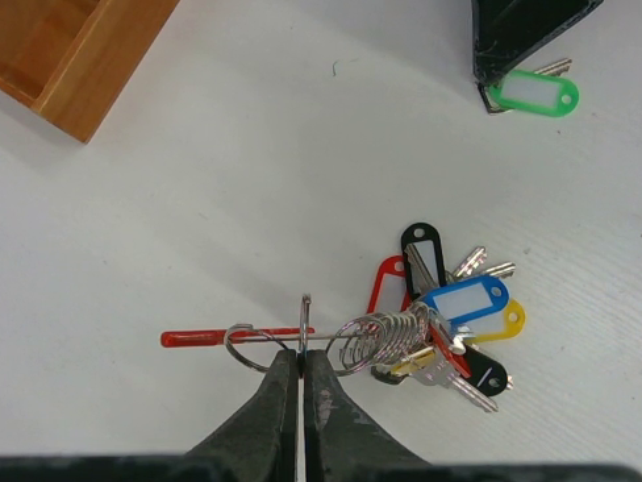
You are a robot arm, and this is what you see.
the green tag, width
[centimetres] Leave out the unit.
2.3
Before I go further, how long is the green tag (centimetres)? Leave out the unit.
4.5
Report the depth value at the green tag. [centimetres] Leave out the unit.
29.1
